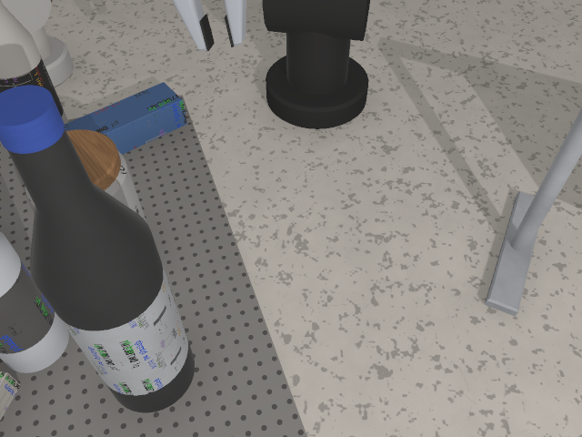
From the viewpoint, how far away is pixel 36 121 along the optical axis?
0.24 m

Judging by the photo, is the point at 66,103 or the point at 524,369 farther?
the point at 66,103

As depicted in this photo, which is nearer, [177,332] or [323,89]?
[177,332]

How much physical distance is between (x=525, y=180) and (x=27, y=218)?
0.58 meters

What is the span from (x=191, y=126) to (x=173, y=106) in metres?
0.04

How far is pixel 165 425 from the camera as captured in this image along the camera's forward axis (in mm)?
447

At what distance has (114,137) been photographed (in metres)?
0.63

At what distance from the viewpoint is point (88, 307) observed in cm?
31.6

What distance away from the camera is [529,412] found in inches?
17.92

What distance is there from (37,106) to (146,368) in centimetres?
22.2

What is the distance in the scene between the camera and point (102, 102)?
727 millimetres

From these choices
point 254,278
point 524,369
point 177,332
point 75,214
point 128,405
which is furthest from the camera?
point 254,278

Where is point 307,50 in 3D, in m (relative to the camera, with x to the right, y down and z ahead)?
(0.020, -0.201, 0.632)

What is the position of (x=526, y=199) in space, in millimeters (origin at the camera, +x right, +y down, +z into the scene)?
(266, -21, 594)

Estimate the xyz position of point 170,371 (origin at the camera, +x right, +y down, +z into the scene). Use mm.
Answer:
(-96, 123, 421)

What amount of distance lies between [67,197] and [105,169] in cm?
16.9

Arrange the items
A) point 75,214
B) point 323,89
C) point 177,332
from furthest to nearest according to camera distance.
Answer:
point 323,89
point 177,332
point 75,214

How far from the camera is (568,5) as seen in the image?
88.6 centimetres

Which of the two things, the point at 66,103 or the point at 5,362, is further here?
the point at 66,103

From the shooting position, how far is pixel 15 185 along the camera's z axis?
0.63 m

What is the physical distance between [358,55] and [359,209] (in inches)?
12.01

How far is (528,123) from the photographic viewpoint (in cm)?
69.5

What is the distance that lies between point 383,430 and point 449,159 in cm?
34.6
